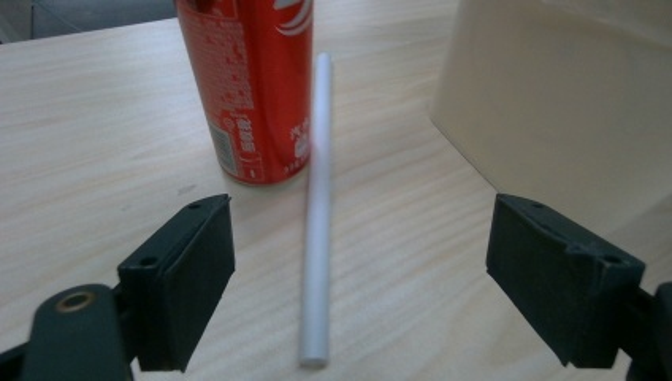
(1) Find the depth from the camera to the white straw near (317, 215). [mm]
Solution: 186 mm
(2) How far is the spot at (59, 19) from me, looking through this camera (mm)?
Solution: 1422 mm
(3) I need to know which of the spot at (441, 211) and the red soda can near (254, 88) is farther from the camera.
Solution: The spot at (441, 211)
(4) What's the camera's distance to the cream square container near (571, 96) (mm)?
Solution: 152 mm
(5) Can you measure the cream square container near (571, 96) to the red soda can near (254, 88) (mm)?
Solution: 139 mm
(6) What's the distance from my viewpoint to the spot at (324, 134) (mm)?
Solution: 226 mm
